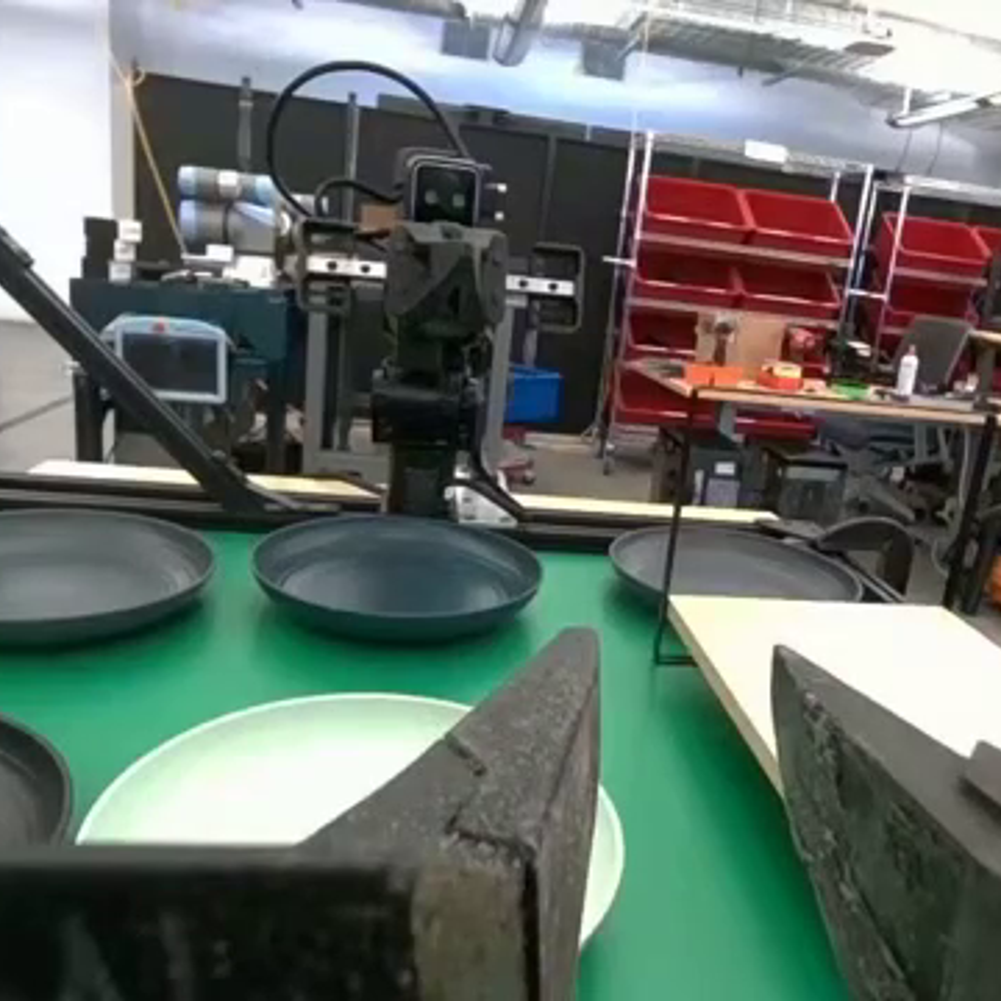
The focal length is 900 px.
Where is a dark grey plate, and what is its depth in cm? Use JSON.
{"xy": [387, 579], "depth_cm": 62.2}
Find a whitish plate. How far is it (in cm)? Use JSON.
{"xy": [268, 768], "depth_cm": 37.7}
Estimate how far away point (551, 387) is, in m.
3.76
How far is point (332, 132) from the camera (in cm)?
372.8
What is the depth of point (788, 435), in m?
3.40
